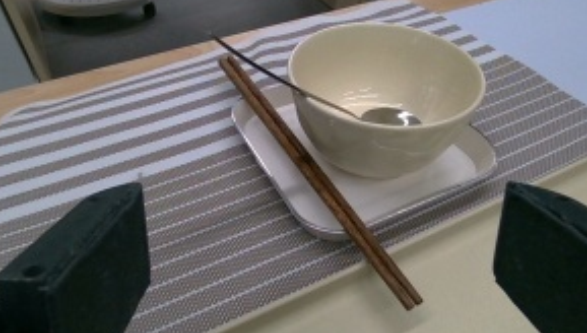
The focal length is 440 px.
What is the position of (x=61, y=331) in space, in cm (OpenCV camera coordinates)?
(-3.3, 2.4, 6.1)

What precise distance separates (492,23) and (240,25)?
1400mm

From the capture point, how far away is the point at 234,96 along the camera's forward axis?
0.37 m

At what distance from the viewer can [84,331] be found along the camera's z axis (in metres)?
0.07

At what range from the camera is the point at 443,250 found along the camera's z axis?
0.843ft

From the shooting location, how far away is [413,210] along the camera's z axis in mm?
278

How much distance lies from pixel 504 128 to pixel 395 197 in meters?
0.12

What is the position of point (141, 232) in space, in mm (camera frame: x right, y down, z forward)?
(-32, 14, 91)

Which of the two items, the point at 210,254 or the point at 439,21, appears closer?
the point at 210,254

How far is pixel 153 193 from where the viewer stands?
11.40 inches

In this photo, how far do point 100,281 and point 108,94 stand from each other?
1.106 ft

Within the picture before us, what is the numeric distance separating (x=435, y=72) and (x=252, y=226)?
16.6 cm

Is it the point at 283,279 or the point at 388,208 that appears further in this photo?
the point at 388,208

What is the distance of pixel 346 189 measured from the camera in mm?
292

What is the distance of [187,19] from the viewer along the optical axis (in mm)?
1771

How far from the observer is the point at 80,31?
169.9 cm

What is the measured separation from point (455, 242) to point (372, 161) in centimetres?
6.8

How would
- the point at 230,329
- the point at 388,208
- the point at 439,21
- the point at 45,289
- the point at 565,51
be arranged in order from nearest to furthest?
1. the point at 45,289
2. the point at 230,329
3. the point at 388,208
4. the point at 565,51
5. the point at 439,21

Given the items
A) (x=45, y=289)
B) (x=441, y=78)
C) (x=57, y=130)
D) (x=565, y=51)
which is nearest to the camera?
(x=45, y=289)

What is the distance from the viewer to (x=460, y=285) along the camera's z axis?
0.794 feet

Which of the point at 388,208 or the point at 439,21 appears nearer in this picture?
the point at 388,208

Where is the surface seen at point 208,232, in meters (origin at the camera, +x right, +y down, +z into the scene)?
(-0.052, 0.040, 0.267)

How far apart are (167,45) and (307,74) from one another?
4.792 ft
